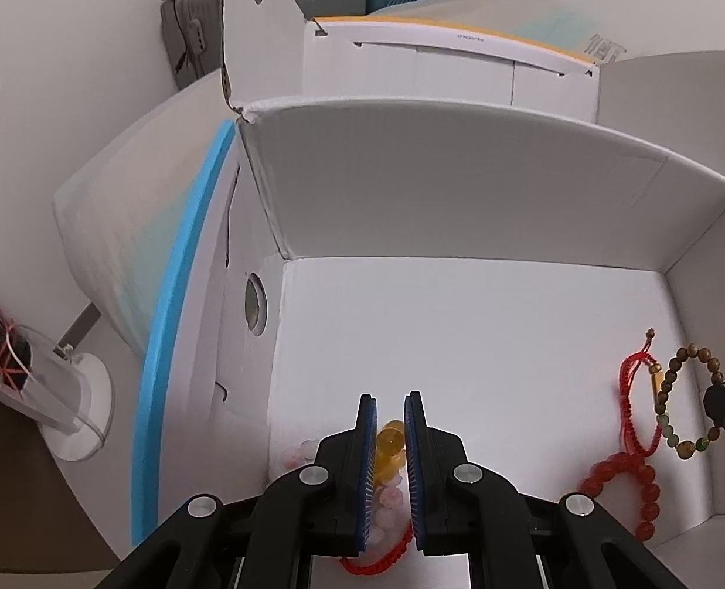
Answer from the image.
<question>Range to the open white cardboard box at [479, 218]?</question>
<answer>0.21 m.</answer>
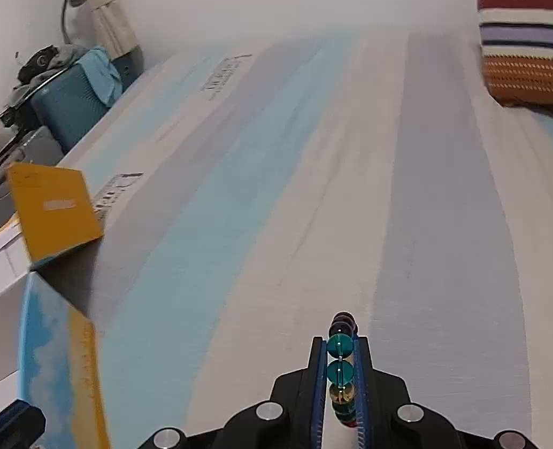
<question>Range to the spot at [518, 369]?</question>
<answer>0.20 m.</answer>
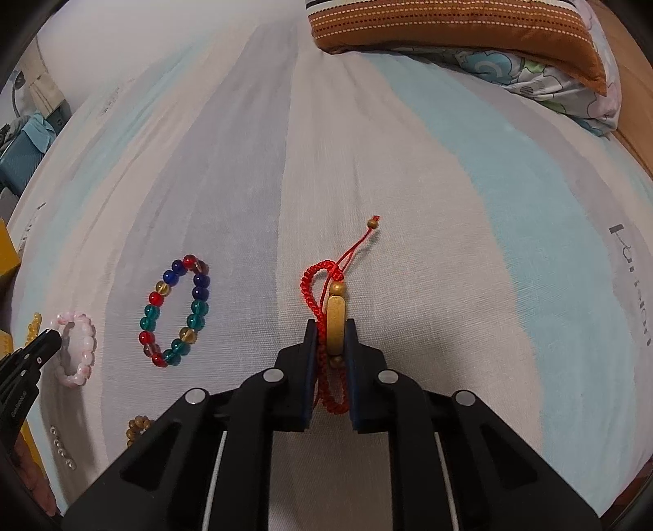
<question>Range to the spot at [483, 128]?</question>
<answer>0.23 m.</answer>
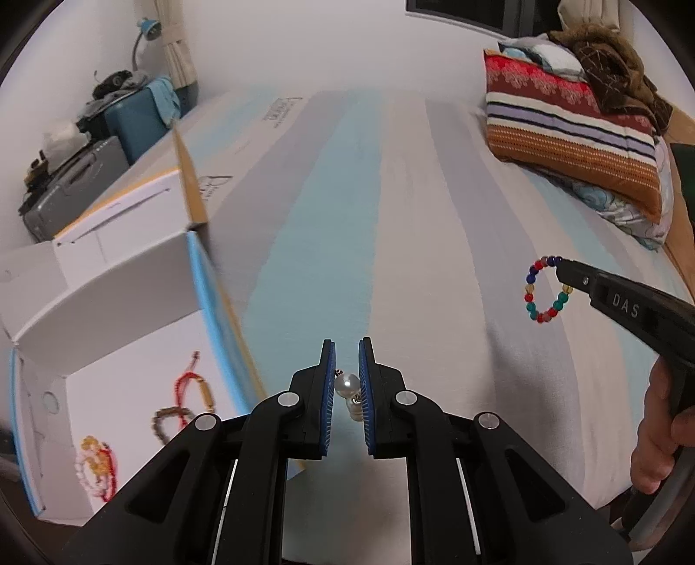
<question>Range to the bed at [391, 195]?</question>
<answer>0.48 m.</answer>
